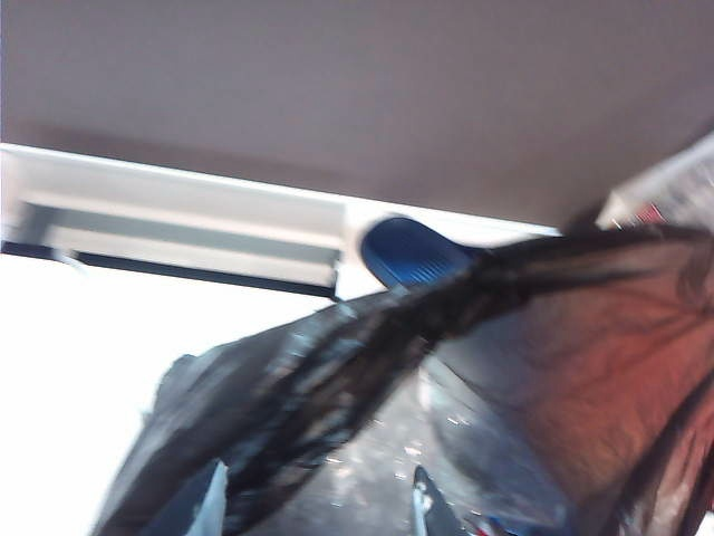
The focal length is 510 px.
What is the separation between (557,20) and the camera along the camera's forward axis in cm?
42.8

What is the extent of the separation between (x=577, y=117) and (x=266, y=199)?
0.349 m

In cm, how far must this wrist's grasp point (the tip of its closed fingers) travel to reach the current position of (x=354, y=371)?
18.3

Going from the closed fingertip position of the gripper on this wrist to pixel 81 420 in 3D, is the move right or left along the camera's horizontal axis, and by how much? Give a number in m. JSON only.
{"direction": "left", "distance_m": 0.253}

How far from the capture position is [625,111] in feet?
1.652

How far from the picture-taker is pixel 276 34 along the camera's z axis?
449 millimetres

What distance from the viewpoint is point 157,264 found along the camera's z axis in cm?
57.2

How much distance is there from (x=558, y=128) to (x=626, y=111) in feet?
0.209

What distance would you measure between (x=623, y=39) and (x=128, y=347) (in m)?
0.546

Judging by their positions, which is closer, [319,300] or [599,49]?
[599,49]

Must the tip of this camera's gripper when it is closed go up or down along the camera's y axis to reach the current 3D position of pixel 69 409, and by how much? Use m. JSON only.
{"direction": "down", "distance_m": 0.097}

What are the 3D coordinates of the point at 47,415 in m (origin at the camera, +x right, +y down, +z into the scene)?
(-0.293, 0.139, 0.472)

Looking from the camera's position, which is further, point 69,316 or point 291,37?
point 69,316

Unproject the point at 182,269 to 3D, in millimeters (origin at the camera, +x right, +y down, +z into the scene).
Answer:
(-204, 4, 573)

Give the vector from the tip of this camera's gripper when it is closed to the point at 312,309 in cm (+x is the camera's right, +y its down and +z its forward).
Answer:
(-4.8, 1.2, 47.4)

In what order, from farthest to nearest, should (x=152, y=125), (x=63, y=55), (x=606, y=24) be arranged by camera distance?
(x=152, y=125) > (x=63, y=55) > (x=606, y=24)

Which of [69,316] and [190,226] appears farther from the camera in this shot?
[190,226]

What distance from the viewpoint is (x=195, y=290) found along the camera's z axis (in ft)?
1.844

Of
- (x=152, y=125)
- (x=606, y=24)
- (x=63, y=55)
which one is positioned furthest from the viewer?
(x=152, y=125)

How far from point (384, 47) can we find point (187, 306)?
33.2 centimetres

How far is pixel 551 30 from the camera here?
436 mm

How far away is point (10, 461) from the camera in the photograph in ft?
1.468

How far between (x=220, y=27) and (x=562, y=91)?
0.321 m

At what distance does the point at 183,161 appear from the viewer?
0.588 meters

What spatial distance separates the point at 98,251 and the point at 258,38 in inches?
11.79

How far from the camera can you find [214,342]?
0.534 m

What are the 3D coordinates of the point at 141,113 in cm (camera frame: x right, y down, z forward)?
(-23.3, -16.0, 53.4)
